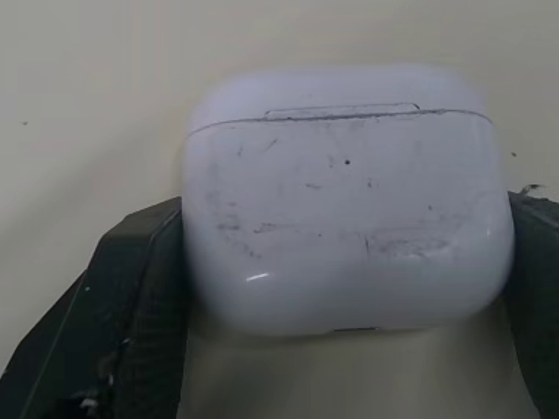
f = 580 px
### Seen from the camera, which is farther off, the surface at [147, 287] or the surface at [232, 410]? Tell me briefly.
The surface at [232, 410] is farther.

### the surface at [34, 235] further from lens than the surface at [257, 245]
yes

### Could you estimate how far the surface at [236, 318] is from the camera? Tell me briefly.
Close to 8.3 centimeters.

